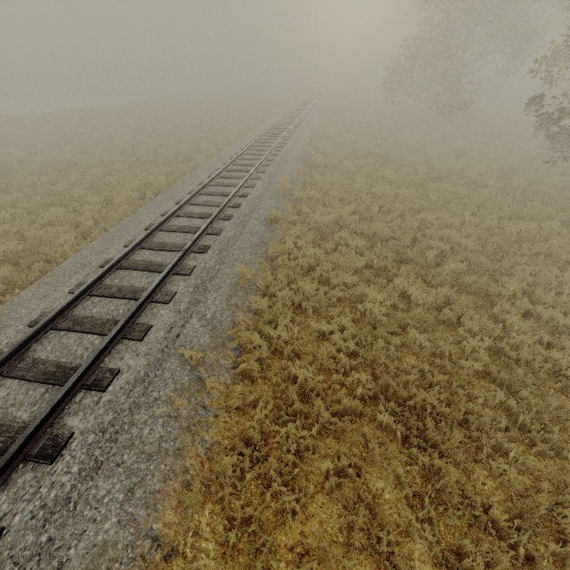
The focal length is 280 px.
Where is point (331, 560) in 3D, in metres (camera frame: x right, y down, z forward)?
(0.52, 3.08, 3.18)

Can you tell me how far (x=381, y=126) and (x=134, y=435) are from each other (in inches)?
1088

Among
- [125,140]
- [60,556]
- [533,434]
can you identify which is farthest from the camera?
[125,140]

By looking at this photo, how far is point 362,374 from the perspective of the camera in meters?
5.19

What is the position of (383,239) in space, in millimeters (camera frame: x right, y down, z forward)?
(3329, -1552, 9641)

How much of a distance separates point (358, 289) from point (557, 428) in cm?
411

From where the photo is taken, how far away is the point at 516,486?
3.93 m

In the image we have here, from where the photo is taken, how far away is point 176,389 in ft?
15.9

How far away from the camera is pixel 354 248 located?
912 cm

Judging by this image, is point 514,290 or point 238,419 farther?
point 514,290

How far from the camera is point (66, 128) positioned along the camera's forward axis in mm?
24688

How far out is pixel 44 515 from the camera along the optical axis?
134 inches

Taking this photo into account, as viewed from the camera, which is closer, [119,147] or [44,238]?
[44,238]

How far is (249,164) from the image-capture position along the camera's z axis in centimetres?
1494

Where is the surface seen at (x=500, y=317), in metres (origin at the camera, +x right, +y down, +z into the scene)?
(4.99, 0.75, 6.61)

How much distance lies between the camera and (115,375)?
191 inches

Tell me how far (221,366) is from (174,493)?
6.60ft

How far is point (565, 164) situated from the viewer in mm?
15555

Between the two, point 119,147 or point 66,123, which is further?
point 66,123

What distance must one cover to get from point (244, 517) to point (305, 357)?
2.89 meters

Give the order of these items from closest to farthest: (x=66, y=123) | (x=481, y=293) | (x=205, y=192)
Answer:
(x=481, y=293) < (x=205, y=192) < (x=66, y=123)
